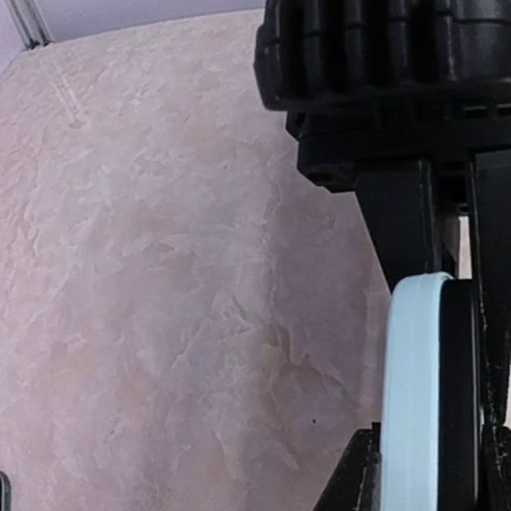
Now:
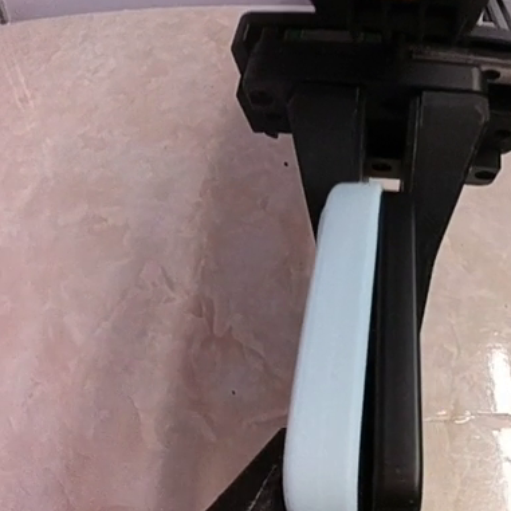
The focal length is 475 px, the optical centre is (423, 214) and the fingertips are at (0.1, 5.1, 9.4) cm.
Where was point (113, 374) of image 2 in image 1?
[193, 408]
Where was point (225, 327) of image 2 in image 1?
[302, 355]
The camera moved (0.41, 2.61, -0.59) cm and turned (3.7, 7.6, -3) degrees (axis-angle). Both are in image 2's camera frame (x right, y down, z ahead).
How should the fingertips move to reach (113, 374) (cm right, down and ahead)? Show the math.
Same point in image 1: (193, 408)
Lens distortion: large, but it has little effect on this depth
With the camera's turn undone = (193, 408) rotated by (-3.7, -7.6, 3) degrees = (88, 447)
Disparity in y = 447 - 374 = 73 px
Pixels from centre = 447 - 214 = 233 px
Depth = (focal length * move down - pixels from centre * move ahead) / disparity = (475 * 2.61 - 233 * (-0.59)) / 73 = (1239.75 - (-137.47)) / 73 = 1377.22 / 73 = 18.9 cm
Right of the camera ≈ -15.2 cm
Down from the camera ≈ 7.9 cm
Offset = (right, down, depth) - fingertips = (-15.2, 7.9, 18.9) - (0.1, 5.1, 9.4) = (-15.3, 2.8, 9.5) cm
If I closed now, would that point be between the fingertips? no
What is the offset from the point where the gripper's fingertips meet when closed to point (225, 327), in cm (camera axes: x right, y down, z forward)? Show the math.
Same point in image 1: (302, 355)
Lens distortion: large, but it has little effect on this depth
With the camera's turn undone = (302, 355) rotated by (-3.7, -7.6, 3) degrees = (220, 388)
Disparity in y = 388 - 327 = 61 px
Pixels from centre = 388 - 214 = 174 px
Depth = (focal length * move down - pixels from centre * move ahead) / disparity = (475 * 2.61 - 174 * (-0.59)) / 61 = (1239.75 - (-102.66)) / 61 = 1342.41 / 61 = 22.0 cm
Right of the camera ≈ -9.9 cm
Down from the camera ≈ 5.7 cm
Offset = (right, down, depth) - fingertips = (-9.9, 5.7, 22.0) - (0.1, 5.1, 9.4) = (-10.0, 0.6, 12.6) cm
If I closed now, would that point be between the fingertips? no
